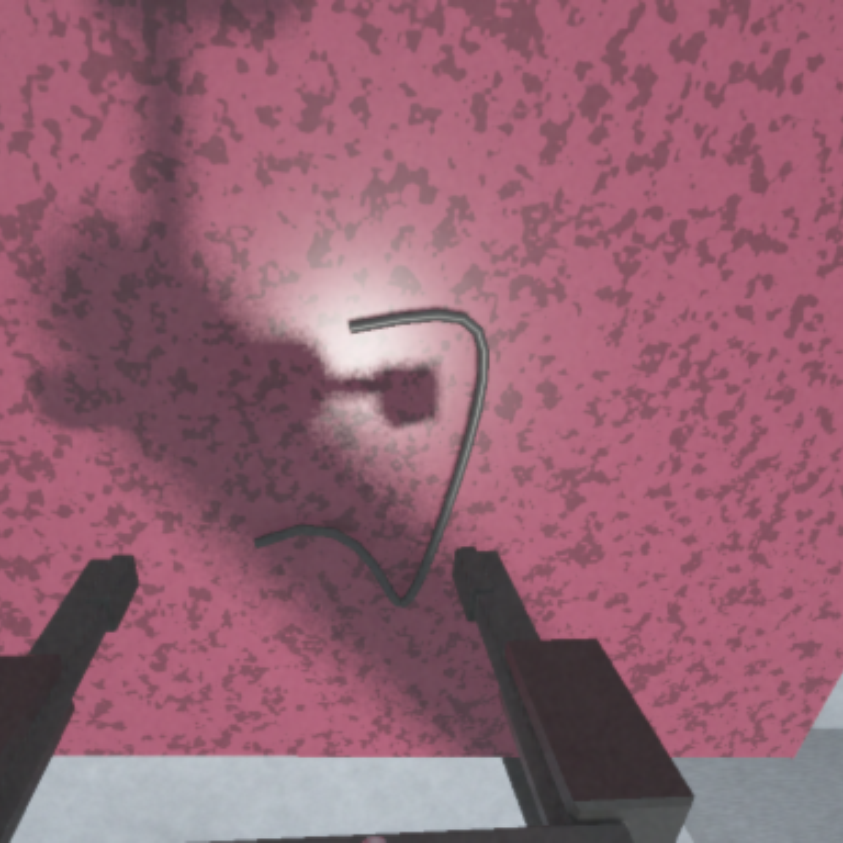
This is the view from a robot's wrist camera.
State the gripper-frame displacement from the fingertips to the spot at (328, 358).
1.1 cm right, then 4.1 cm up, then 9.2 cm forward
